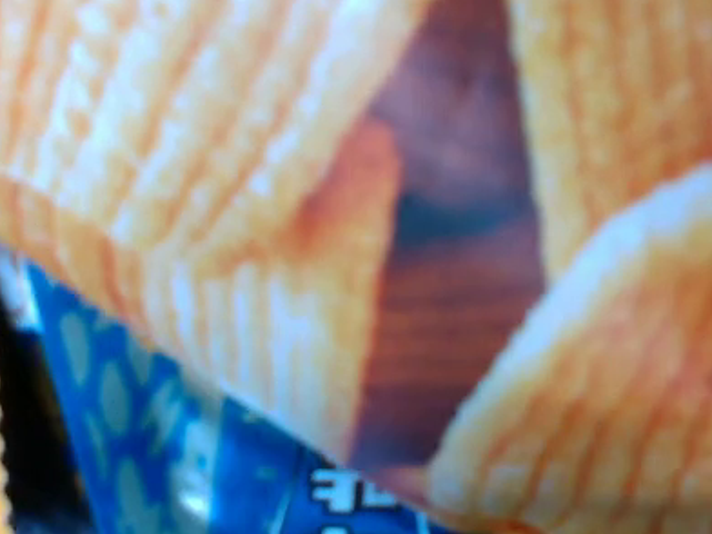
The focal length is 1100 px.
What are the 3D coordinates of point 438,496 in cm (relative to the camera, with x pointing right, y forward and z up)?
(0.7, 9.4, -2.0)

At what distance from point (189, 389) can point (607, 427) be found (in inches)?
2.00

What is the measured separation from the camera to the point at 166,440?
0.400 feet

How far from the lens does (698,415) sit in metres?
0.085

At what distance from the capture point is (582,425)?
0.284 feet

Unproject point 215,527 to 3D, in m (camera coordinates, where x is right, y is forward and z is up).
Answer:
(-0.016, 0.123, -0.030)

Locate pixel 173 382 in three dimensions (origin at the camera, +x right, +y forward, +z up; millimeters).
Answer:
(-20, 120, -13)

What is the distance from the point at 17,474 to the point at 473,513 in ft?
0.224

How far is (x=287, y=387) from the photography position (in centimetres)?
9.1

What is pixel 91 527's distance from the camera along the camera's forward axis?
0.139 meters

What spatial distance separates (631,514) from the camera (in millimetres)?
90

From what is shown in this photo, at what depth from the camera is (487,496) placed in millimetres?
92

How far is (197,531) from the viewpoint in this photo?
12.3 centimetres

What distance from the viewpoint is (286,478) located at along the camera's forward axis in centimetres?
12.0
